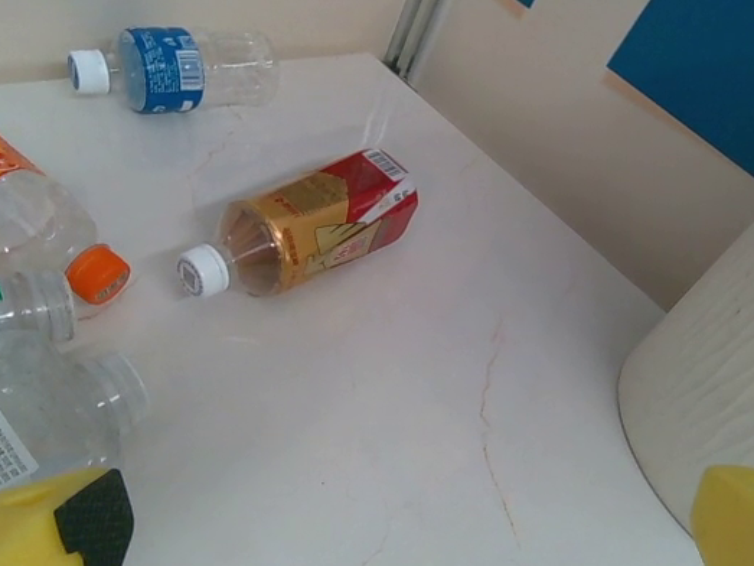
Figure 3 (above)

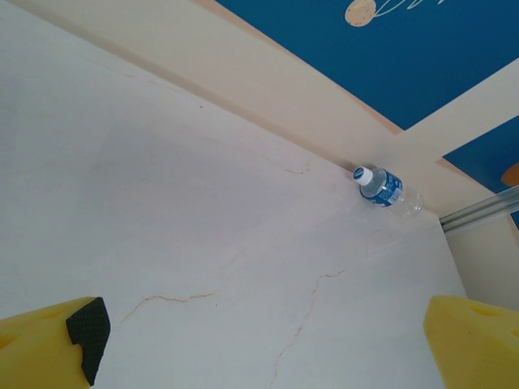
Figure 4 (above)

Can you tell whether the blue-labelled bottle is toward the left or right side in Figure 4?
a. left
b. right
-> b.
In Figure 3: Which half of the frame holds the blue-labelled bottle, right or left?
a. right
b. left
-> b.
